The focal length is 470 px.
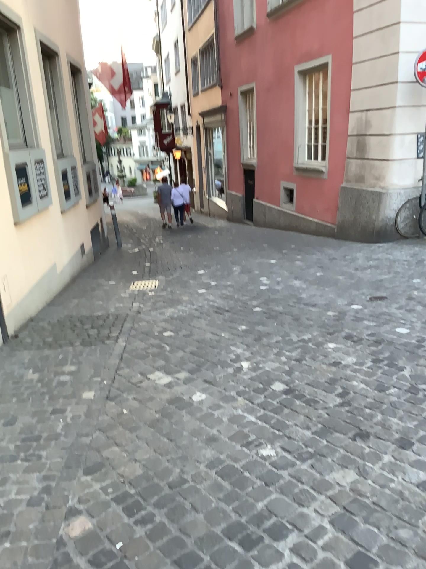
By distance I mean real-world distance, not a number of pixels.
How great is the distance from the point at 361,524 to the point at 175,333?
2.63 m

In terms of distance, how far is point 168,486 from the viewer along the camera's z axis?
6.97ft

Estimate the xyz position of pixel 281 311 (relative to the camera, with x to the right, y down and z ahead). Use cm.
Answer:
(69, 33, 468)

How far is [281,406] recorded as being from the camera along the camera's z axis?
2.78 metres

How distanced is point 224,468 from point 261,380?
101cm

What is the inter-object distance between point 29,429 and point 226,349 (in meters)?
1.61

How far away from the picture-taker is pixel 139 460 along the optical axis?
2350mm

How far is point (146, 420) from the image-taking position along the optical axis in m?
2.74

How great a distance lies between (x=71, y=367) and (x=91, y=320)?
4.13 ft

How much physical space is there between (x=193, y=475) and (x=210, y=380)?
106 cm

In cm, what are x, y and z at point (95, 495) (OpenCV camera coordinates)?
(-52, 97, 210)

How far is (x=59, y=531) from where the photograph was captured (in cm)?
190

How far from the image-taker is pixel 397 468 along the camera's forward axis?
7.02 feet

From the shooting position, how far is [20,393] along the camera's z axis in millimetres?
3203

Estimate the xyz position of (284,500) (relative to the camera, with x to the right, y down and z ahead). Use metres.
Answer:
(0.30, 0.93, 1.98)

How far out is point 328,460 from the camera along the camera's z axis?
2236mm

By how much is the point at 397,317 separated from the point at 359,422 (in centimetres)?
186

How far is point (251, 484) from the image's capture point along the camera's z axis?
2092mm
